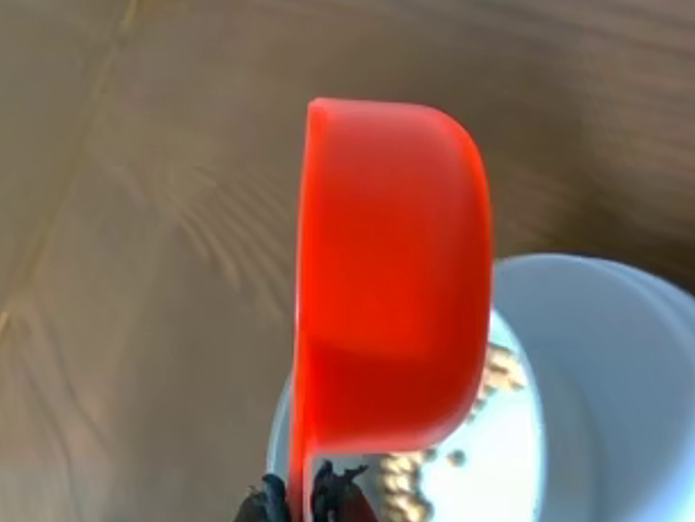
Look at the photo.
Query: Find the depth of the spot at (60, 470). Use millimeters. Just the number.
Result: 655
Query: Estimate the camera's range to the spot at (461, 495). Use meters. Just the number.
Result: 0.262
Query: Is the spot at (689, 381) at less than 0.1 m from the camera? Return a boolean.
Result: false
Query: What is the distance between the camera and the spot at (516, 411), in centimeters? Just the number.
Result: 25.6
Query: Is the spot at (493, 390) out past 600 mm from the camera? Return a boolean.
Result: false
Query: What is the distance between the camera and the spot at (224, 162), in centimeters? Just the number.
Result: 58.0
